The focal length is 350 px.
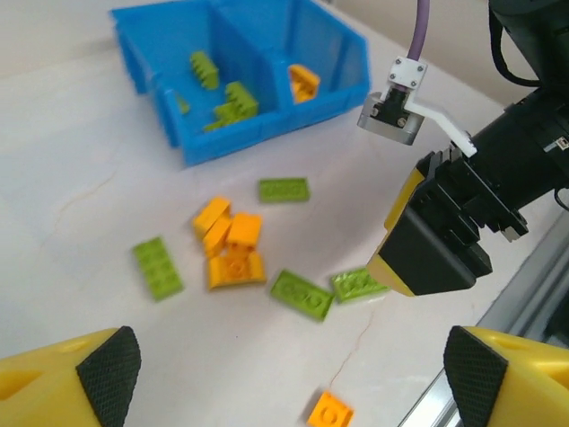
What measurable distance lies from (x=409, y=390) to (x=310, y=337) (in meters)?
0.106

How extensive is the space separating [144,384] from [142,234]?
0.534 ft

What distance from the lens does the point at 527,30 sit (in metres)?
0.156

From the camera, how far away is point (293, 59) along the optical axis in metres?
0.654

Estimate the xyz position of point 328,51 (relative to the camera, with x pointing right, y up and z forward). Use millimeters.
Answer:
(71, 265, 575)

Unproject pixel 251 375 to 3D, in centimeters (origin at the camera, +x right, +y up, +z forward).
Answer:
(-3.1, -15.1, 32.9)

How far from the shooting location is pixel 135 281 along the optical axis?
370 mm

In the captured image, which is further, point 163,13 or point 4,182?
point 163,13

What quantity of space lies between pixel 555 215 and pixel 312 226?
0.361 metres

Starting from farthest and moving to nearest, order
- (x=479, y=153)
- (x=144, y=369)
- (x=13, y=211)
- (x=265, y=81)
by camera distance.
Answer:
(x=265, y=81)
(x=13, y=211)
(x=144, y=369)
(x=479, y=153)

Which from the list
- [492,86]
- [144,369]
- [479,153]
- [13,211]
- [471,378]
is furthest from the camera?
[492,86]

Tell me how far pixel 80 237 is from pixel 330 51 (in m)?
0.455

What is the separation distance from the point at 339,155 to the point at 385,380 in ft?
1.002

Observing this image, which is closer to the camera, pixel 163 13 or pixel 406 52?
pixel 163 13

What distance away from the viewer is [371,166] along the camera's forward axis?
51.3 cm

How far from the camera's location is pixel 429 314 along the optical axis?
38.7 cm

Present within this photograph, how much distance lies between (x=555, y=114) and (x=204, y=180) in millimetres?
372

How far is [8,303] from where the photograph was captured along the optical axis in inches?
13.51

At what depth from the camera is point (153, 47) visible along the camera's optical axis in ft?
1.757

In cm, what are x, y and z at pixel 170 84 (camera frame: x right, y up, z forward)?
(-18.5, 21.0, 57.1)

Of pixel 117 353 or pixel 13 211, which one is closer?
pixel 117 353

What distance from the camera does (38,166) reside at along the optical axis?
1.463 feet

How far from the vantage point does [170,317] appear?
35.3 cm
